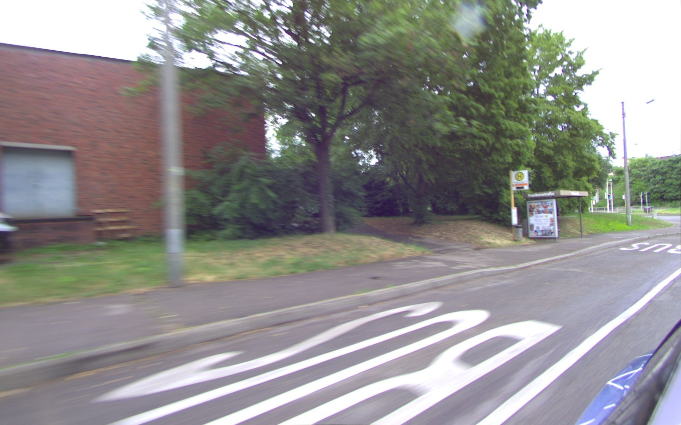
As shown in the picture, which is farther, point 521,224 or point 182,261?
point 521,224

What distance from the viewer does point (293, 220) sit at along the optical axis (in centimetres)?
1341

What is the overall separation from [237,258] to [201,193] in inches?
189

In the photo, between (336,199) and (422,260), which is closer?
(422,260)

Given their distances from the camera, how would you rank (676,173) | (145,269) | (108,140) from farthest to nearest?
(676,173) → (108,140) → (145,269)

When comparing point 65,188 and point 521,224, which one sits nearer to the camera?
point 65,188

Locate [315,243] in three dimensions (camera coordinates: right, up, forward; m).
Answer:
(-0.66, -1.08, 11.25)

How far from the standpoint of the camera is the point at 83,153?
11.7 meters

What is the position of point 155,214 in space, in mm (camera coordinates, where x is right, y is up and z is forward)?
(-6672, -198, 13057)

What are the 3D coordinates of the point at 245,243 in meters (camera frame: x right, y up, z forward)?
(-2.73, -1.02, 10.69)

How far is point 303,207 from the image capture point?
1295cm

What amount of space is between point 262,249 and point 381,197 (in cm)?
1923

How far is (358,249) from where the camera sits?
36.1ft

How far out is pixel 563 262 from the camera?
10826 mm

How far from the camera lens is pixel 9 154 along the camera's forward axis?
1082 cm

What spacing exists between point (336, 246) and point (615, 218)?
2935 centimetres

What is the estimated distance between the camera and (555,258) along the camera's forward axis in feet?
37.4

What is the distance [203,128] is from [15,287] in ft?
31.2

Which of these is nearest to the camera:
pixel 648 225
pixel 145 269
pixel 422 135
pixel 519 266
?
pixel 145 269

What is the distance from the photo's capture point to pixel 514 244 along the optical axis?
15.6 metres

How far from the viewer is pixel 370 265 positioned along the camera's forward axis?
9208mm

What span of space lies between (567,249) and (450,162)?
351 inches

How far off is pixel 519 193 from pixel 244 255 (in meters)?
16.3
